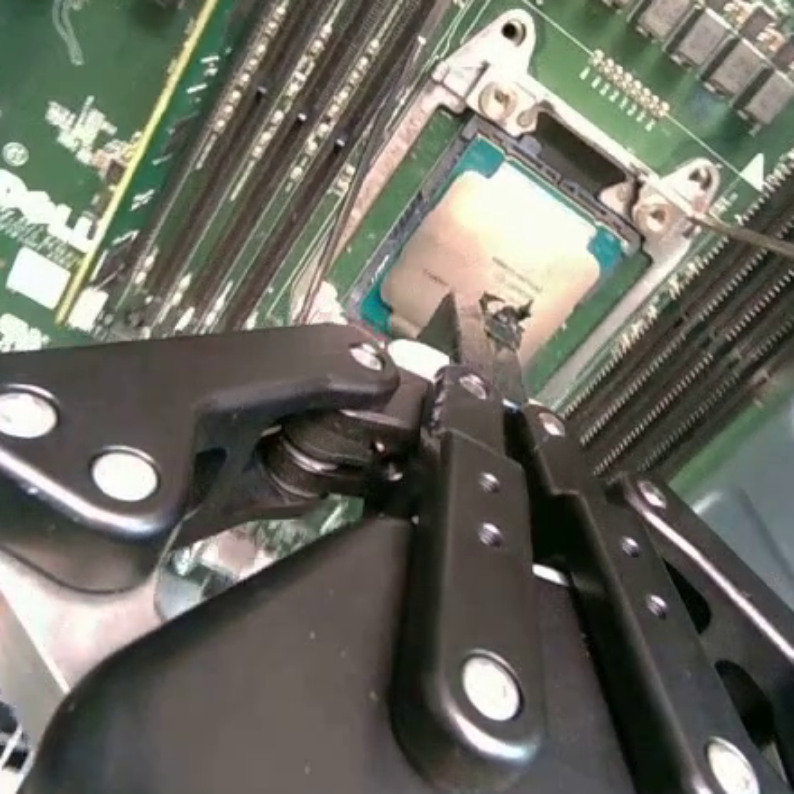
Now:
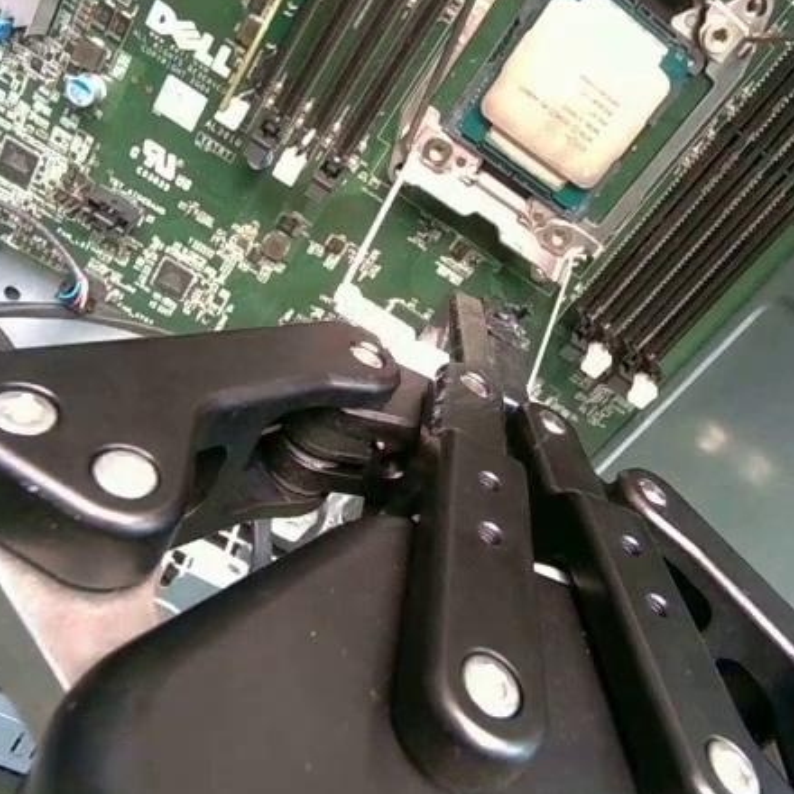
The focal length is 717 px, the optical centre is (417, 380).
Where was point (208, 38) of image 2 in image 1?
[64, 210]
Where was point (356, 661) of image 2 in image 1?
on the gripper
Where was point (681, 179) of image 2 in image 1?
[620, 358]
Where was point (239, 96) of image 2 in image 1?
[91, 289]
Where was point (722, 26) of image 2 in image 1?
[659, 206]
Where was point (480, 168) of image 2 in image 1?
hidden
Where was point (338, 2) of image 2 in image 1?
[210, 173]
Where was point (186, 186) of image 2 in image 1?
hidden
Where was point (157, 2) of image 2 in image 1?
[1, 172]
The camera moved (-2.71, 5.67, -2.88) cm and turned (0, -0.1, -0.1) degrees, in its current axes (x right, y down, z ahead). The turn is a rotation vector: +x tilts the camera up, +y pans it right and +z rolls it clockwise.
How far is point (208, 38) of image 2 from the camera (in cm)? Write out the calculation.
Match in image 1: (64, 210)
Lens distortion: small
Without the rotation = (64, 210) rotated by (0, 0.1, 0.1) degrees = (66, 210)
Parallax in y = 210 - 38 = 172 px
Pixels from centre = 210 - 380 = -170 px
Depth = (focal length * move down - pixels from centre * move ahead) / parallax = (717 * 5.67 - (-170) * (-2.88)) / 172 = (4065.39 - 489.6) / 172 = 3575.79 / 172 = 20.8 cm
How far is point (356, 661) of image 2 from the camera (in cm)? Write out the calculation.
Match in image 1: it moves with the camera, so can't triangulate
Depth by eye ≈ 6.6 cm
